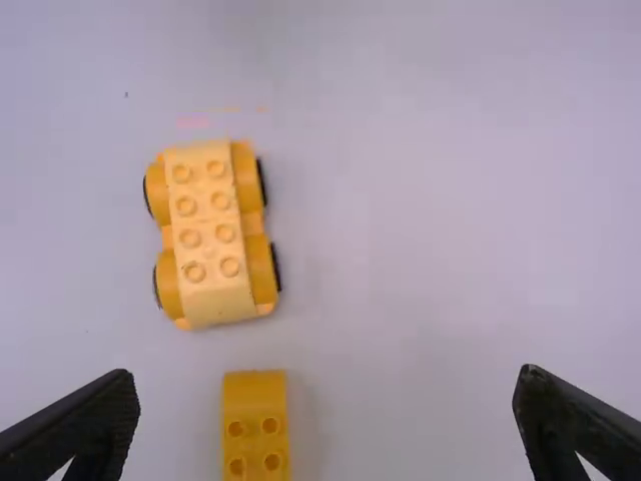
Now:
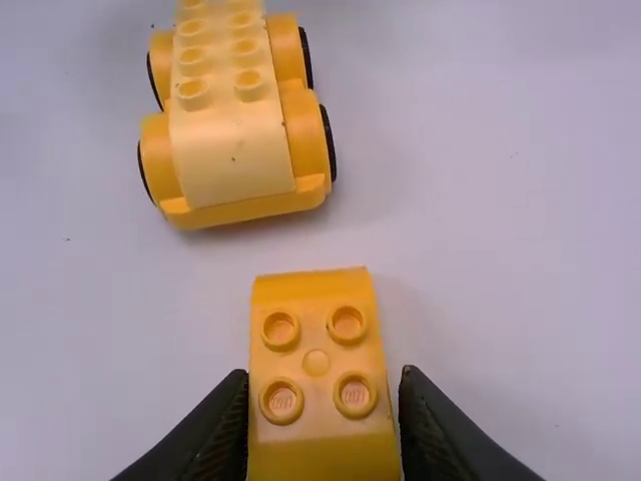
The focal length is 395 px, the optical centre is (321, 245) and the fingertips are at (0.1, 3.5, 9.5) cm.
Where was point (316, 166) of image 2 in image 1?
[269, 298]
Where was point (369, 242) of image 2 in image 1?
[300, 330]
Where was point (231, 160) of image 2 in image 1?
[219, 313]
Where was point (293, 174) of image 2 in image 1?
[255, 303]
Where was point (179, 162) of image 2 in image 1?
[184, 302]
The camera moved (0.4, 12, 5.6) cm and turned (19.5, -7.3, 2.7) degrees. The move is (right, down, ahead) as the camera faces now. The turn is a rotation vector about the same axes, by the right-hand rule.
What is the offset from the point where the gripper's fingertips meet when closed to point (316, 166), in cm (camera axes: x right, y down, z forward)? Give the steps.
Match in image 1: (269, 298)
Lens distortion: small
With the camera's turn undone = (269, 298) rotated by (-19.5, 7.3, -2.7) degrees = (323, 448)
Parallax in y = 448 - 166 = 282 px
Pixels from centre = 448 - 245 = 203 px
Depth = (focal length × move down - pixels from centre × move ahead) / parallax = (395 × 12 - 203 × 5.6) / 282 = (4740 - 1136.8) / 282 = 3603.2 / 282 = 12.8 cm
Right of the camera = (x - centre x) × depth / focal length = (316 - 321) × 12.8 / 395 = -0.2 cm
Down from the camera = (y - centre y) × depth / focal length = (166 - 245) × 12.8 / 395 = -2.6 cm
Offset = (right, down, depth) - fingertips = (-0.2, -2.6, 12.8) - (0.1, 3.5, 9.5) = (-0.3, -6.1, 3.3) cm
Would the fingertips close on that exact spot? no
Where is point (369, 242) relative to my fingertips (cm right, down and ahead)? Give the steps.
Match in image 1: (300, 330)
Lens distortion: small
With the camera's turn undone = (300, 330) rotated by (-19.5, 7.3, -2.7) degrees = (360, 489)
Parallax in y = 489 - 242 = 247 px
Pixels from centre = 489 - 245 = 244 px
Depth = (focal length × move down - pixels from centre × move ahead) / parallax = (395 × 12 - 244 × 5.6) / 247 = (4740 - 1366.4) / 247 = 3373.6 / 247 = 13.7 cm
Right of the camera = (x - centre x) × depth / focal length = (369 - 321) × 13.7 / 395 = 1.7 cm
Down from the camera = (y - centre y) × depth / focal length = (242 - 245) × 13.7 / 395 = -0.1 cm
Offset = (right, down, depth) - fingertips = (1.7, -0.1, 13.7) - (0.1, 3.5, 9.5) = (1.6, -3.6, 4.2) cm
Would the fingertips close on that exact spot? no
